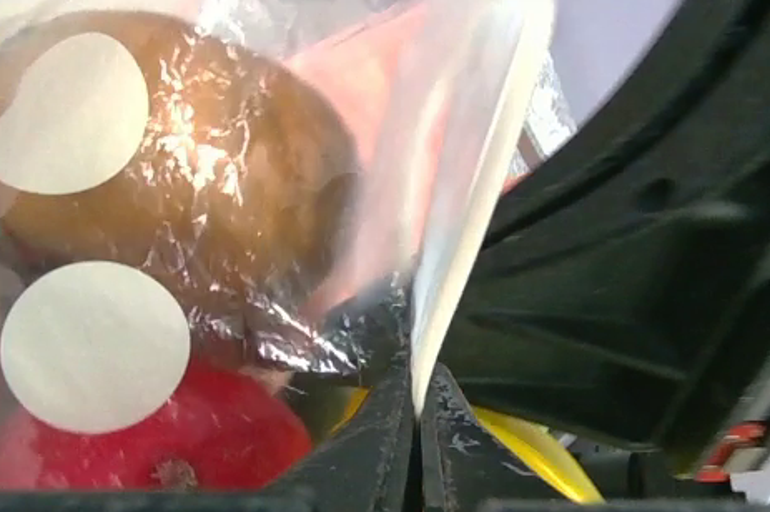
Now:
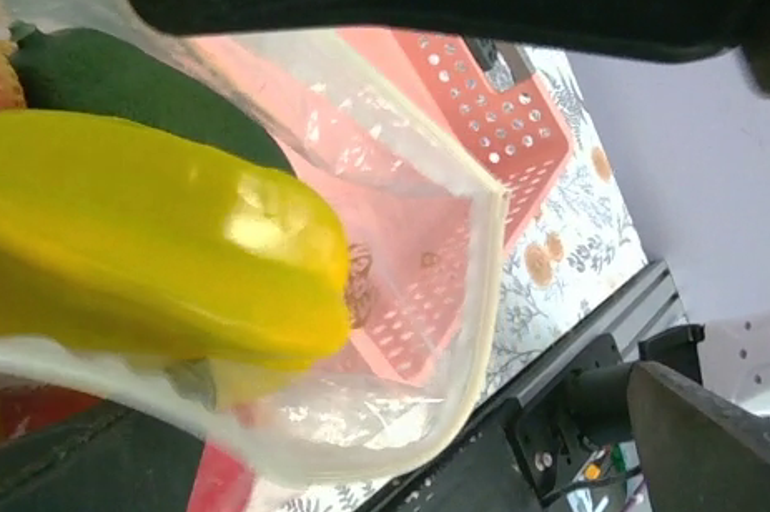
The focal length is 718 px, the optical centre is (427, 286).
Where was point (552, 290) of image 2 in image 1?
hidden
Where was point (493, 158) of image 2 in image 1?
hidden
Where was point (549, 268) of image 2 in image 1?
hidden
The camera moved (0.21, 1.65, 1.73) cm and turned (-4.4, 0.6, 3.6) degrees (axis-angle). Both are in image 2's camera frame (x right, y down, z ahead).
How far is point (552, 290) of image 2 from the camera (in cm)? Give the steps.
Same point in image 1: hidden, so can't triangulate
Estimated depth ≈ 63.1 cm
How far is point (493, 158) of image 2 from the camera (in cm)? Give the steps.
Same point in image 1: hidden, so can't triangulate
Estimated depth ≈ 57.6 cm
